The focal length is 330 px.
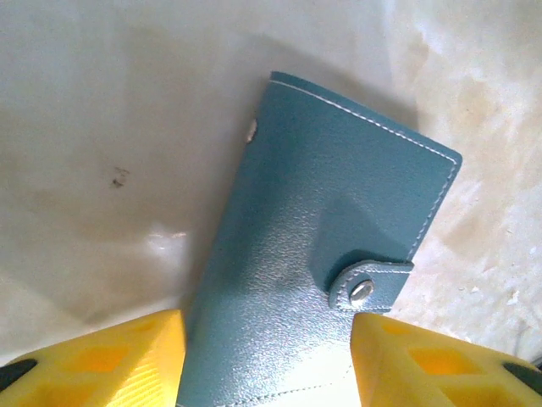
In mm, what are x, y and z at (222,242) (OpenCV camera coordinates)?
(-12, 10, 93)

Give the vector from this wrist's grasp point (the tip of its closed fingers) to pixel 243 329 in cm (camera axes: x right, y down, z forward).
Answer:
(-0.7, 0.2, 0.5)

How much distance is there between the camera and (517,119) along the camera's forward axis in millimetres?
149

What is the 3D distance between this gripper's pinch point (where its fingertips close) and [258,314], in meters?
0.006

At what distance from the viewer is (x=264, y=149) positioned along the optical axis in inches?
3.29

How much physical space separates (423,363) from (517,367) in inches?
0.65

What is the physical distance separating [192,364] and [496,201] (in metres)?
0.17

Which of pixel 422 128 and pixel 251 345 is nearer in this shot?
pixel 251 345

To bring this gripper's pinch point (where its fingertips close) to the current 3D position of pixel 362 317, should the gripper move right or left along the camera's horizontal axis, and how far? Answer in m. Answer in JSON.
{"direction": "right", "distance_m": 0.024}

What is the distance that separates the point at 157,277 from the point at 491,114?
0.481 feet

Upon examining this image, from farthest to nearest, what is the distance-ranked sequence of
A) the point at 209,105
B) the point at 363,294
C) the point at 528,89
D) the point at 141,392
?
the point at 528,89, the point at 363,294, the point at 209,105, the point at 141,392

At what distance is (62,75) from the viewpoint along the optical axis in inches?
2.71

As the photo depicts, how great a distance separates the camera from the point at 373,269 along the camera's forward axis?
0.357 ft

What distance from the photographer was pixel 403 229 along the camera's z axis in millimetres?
113

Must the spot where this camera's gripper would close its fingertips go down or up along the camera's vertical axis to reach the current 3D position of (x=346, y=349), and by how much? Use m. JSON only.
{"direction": "down", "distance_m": 0.020}

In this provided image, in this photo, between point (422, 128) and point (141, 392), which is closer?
point (141, 392)

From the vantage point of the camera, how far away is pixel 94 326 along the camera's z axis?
96 millimetres

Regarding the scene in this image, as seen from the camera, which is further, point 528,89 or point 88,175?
point 528,89

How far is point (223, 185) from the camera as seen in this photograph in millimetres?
96

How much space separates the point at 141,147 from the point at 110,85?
0.051 feet

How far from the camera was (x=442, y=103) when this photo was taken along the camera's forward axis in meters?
0.12

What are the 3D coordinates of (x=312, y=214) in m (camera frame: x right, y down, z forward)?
(0.013, 0.002, 0.092)

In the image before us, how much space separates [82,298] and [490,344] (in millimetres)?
290

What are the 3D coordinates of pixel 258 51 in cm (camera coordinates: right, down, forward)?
(-0.2, -4.0, 8.5)

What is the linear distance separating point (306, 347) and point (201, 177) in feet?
0.22

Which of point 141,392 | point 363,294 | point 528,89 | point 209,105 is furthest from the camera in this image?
point 528,89

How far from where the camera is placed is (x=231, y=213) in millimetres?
90
